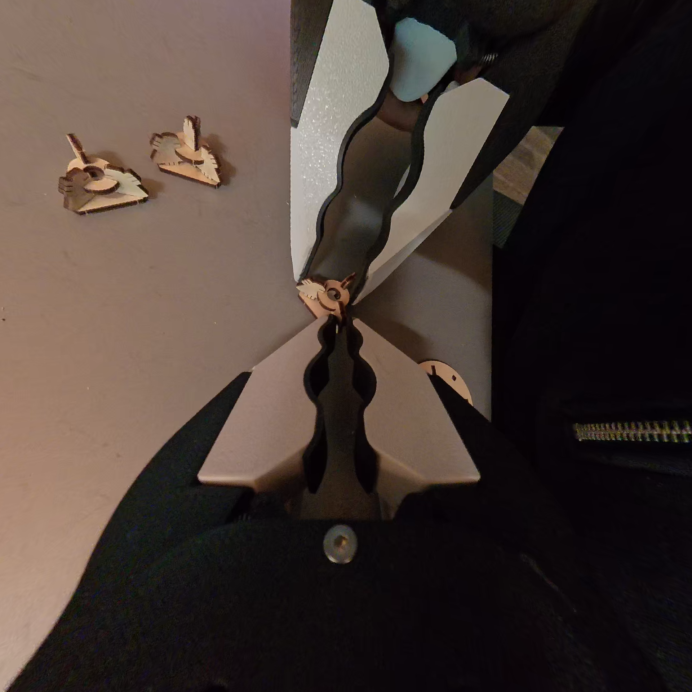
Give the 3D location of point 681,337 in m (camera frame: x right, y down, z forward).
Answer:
(0.126, -0.003, 0.109)

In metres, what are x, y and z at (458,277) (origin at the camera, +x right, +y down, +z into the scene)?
(0.085, -0.052, 0.220)

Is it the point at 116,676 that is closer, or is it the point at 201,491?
the point at 116,676

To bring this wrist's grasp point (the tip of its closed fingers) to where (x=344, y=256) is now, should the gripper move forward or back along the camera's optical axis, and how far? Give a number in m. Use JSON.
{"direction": "forward", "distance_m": 0.029}

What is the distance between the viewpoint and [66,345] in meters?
0.114

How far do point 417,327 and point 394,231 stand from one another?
0.075 meters

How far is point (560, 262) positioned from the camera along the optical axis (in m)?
0.169

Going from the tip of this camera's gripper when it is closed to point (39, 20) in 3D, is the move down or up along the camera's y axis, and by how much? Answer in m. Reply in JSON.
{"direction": "up", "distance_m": 0.148}

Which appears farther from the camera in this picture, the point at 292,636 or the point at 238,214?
the point at 238,214

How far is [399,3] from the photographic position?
0.094 m

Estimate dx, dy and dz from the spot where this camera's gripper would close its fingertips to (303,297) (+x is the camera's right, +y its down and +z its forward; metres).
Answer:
(-0.023, -0.012, 0.004)

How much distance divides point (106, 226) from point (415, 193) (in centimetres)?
13.9

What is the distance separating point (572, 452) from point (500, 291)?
0.439ft

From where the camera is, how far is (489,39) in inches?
3.92

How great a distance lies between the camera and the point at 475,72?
0.376 feet

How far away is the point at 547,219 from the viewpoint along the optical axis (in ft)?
0.612

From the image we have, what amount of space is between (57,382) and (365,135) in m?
0.242

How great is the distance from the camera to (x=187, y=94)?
16.9 centimetres

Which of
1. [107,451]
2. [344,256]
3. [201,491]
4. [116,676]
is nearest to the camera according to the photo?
[116,676]

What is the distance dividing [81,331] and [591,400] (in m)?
0.223

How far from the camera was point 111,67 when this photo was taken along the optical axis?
0.506 ft

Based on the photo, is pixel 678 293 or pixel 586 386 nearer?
pixel 678 293

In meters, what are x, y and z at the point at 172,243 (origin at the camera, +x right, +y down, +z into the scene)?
(-0.084, -0.050, 0.141)

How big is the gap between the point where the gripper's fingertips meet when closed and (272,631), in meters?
0.125

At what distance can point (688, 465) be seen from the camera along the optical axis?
0.098 metres

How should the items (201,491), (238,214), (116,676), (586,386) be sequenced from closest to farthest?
(116,676) < (201,491) < (586,386) < (238,214)

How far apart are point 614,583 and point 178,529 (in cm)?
16.0
